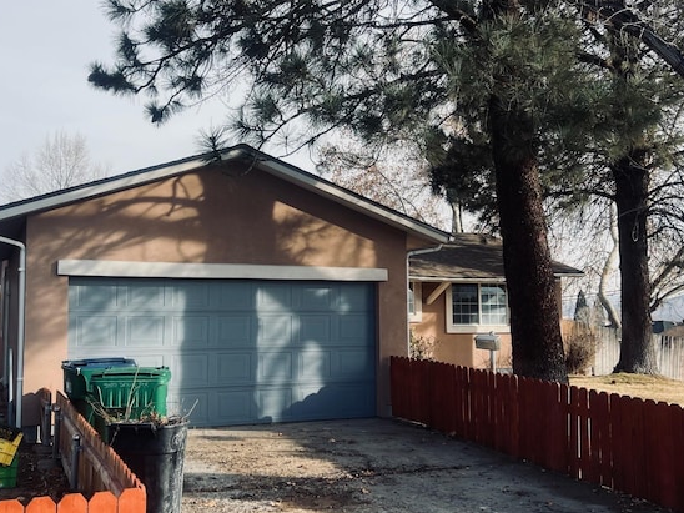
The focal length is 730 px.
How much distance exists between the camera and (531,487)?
26.0ft

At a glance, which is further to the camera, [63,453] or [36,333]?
[36,333]

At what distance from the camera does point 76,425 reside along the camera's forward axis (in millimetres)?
7093

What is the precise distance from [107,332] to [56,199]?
210cm

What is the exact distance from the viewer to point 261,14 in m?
10.9

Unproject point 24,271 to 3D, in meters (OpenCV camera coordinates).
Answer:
(-4.48, 0.21, 10.17)

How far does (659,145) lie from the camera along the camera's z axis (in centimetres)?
1520

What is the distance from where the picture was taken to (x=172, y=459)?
5.98 m

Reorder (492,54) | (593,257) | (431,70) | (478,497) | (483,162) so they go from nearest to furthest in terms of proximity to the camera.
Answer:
(478,497), (492,54), (431,70), (483,162), (593,257)

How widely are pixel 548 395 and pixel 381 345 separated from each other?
436 cm

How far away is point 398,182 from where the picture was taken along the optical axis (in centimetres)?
3560

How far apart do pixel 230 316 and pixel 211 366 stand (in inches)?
33.2

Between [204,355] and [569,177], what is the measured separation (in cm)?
976

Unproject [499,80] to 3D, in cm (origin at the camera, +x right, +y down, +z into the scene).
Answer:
(206, -230, 954)

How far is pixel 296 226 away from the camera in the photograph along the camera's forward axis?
483 inches

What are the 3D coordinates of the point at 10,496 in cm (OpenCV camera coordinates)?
(-325, 235, 710)

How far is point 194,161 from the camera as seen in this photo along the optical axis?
11.2 meters

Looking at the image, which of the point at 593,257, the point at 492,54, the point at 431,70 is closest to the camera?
the point at 492,54

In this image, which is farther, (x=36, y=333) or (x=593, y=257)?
(x=593, y=257)

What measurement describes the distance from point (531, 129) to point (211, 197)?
5018mm

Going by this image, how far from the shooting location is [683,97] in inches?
396

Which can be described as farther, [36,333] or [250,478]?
[36,333]

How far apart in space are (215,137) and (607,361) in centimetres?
1600
